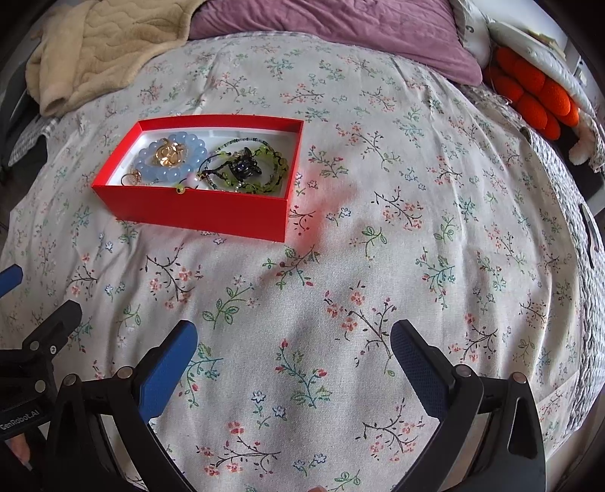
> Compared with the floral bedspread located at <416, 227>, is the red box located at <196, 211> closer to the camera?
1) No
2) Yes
2)
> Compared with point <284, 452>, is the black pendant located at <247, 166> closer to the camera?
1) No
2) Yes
1)
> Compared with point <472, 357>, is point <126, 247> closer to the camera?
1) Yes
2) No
2)
